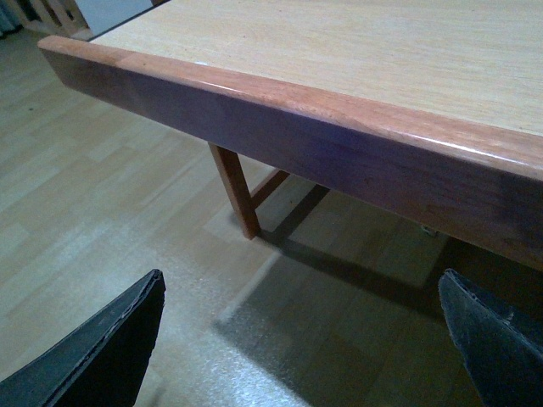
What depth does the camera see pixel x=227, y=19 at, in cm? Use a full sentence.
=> In this image, the depth of pixel x=227, y=19 is roughly 32.4 centimetres.
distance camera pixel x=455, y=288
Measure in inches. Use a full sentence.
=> The distance between the lens and pixel x=455, y=288 is 3.7 inches.
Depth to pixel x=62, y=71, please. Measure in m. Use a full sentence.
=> The distance from the camera to pixel x=62, y=71 is 0.315 metres.
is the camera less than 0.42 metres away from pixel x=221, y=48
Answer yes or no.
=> Yes.
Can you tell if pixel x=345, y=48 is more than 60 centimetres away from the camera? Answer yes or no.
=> No.
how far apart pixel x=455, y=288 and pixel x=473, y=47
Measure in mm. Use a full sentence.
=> From pixel x=455, y=288 to pixel x=473, y=47 it is 182 millimetres.
